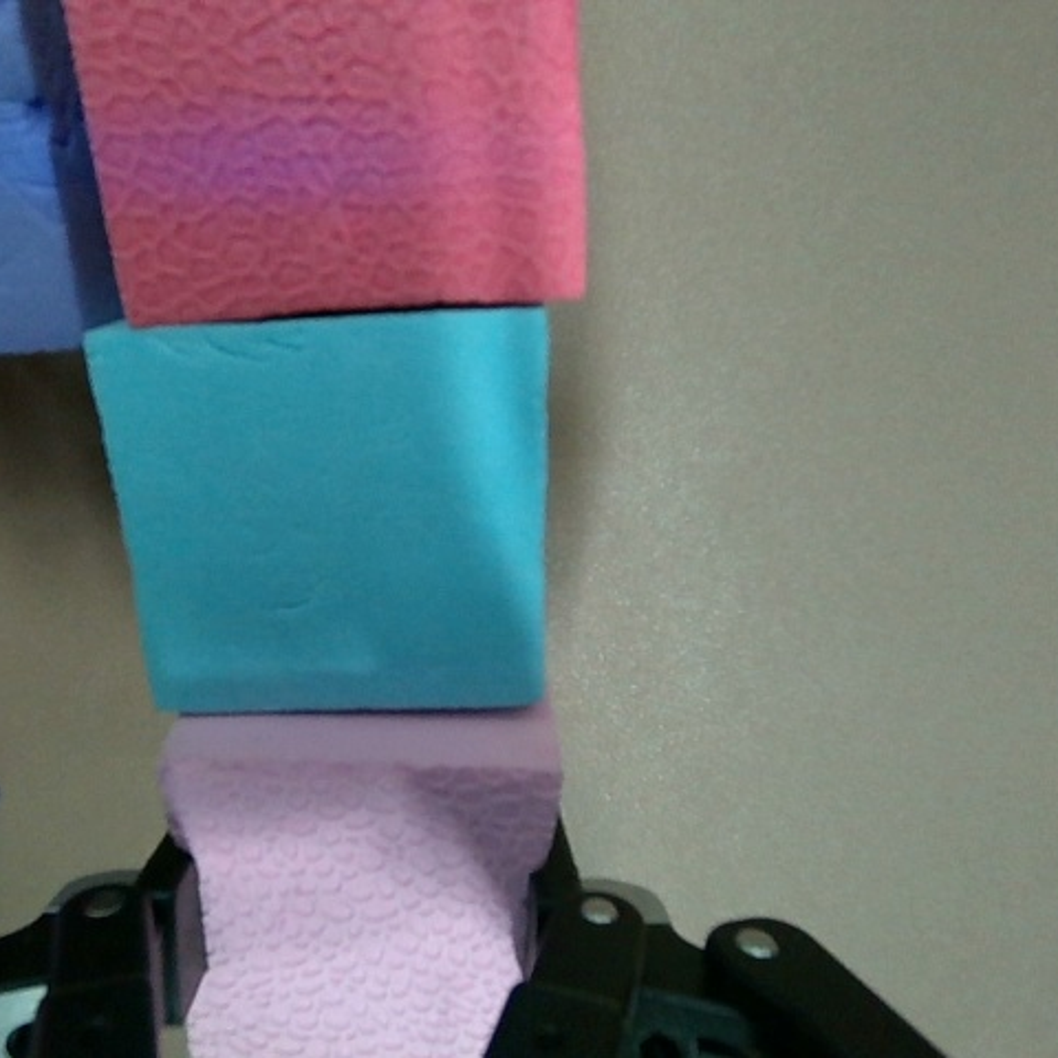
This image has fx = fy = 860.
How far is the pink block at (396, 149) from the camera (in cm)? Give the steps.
Physical span ≈ 5.8 cm
Opposite edges: (95, 163), (580, 142)
Apparent span = √((580 - 95)² + (163 - 142)²) = 485 px
Depth = focal length × physical span / apparent span = 860 × 5.8 / 485 = 10.3 cm
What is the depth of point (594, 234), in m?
0.158
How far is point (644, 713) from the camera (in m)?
0.194
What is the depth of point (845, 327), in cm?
16.2
